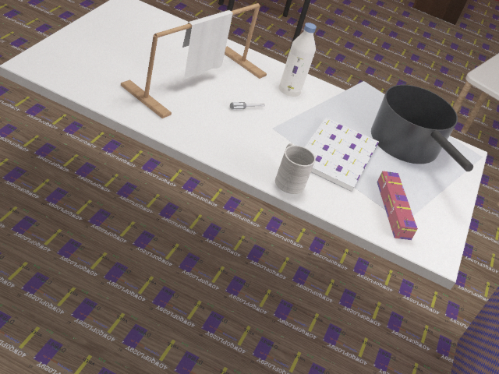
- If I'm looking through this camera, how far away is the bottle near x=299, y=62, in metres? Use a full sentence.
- The camera is separated from the bottle near x=299, y=62 by 1.78 m.
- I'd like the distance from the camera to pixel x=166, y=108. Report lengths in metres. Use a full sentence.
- From the viewpoint of this photo, pixel x=166, y=108 is 1.65 m away.
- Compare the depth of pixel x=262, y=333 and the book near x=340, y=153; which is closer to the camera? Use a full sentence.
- Pixel x=262, y=333 and the book near x=340, y=153 differ in depth, and the closer of them is the book near x=340, y=153.
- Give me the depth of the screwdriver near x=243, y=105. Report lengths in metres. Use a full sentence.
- The screwdriver near x=243, y=105 has a depth from the camera of 1.73 m.
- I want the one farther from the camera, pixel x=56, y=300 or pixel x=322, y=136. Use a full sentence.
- Checking pixel x=56, y=300 against pixel x=322, y=136, the farther from the camera turns out to be pixel x=56, y=300.
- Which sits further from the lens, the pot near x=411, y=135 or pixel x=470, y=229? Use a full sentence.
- Of the two, pixel x=470, y=229 and the pot near x=411, y=135, the farther is pixel x=470, y=229.
